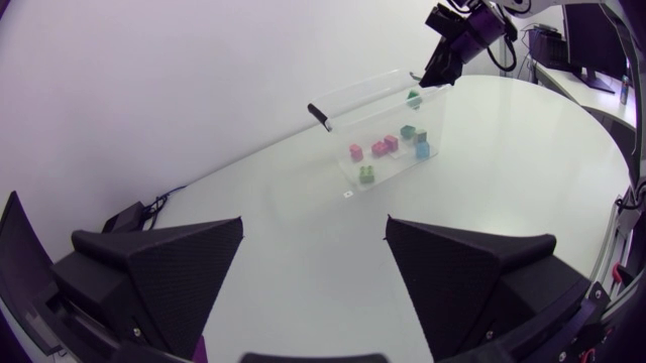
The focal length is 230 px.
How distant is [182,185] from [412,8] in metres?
1.121

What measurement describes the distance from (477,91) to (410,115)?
1.867 feet

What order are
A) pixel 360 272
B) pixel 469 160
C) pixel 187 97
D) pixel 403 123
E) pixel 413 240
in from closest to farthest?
1. pixel 413 240
2. pixel 360 272
3. pixel 403 123
4. pixel 469 160
5. pixel 187 97

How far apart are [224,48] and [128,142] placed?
0.458 meters

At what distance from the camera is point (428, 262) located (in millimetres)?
68

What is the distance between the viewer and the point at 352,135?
38.2cm

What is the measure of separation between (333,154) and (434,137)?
0.902 ft

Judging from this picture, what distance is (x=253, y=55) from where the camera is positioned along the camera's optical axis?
0.628 m

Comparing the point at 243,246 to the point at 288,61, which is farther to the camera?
the point at 288,61

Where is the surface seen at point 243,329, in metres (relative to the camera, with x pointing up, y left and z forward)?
(-0.279, 0.118, 0.301)

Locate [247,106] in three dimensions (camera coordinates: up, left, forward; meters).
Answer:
(0.188, 0.212, 0.702)

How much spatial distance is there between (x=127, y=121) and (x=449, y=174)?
3.069 feet

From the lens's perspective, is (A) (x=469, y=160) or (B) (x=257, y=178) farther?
(B) (x=257, y=178)

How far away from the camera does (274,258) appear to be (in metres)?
0.411

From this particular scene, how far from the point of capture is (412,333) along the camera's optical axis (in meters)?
0.231

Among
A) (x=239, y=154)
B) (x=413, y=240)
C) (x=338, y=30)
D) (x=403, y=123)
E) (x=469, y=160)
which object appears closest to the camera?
(x=413, y=240)

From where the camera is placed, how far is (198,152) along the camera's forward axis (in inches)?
28.10

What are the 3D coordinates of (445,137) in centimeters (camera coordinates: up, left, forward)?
(7.2, -35.4, 53.8)

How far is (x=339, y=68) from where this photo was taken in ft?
2.422

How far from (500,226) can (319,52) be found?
2.276 feet

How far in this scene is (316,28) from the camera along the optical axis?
2.117 ft

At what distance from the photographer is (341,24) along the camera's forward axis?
66.2cm
